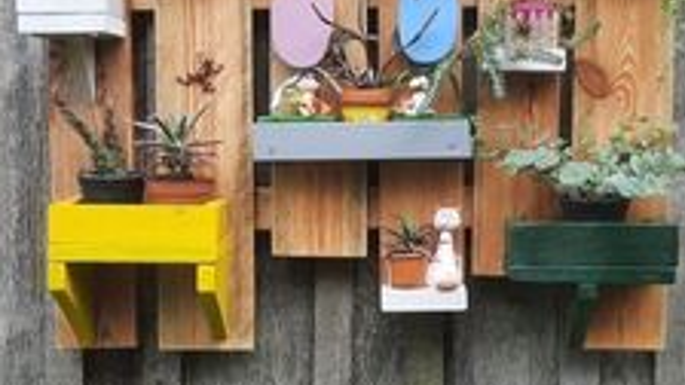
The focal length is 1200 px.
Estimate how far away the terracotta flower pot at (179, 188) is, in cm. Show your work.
Edges: (144, 190), (214, 190)
True span ~ 11.6 cm
Span in the image = 214 - 144 = 70 px
Depth = focal length * true span / span in the image = 1200 * 11.6 / 70 = 198.9 cm
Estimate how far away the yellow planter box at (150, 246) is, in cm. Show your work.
Edges: (46, 272), (230, 272)
True span ~ 29.6 cm
Span in the image = 230 - 46 = 184 px
Depth = focal length * true span / span in the image = 1200 * 29.6 / 184 = 193.0 cm
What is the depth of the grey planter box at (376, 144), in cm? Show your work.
Edges: (252, 141), (473, 141)
True span ~ 35.8 cm
Span in the image = 473 - 252 = 221 px
Depth = focal length * true span / span in the image = 1200 * 35.8 / 221 = 194.4 cm
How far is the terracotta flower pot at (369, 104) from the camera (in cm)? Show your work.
Edges: (339, 104), (393, 104)
True span ~ 8.8 cm
Span in the image = 393 - 339 = 54 px
Depth = focal length * true span / span in the image = 1200 * 8.8 / 54 = 195.6 cm
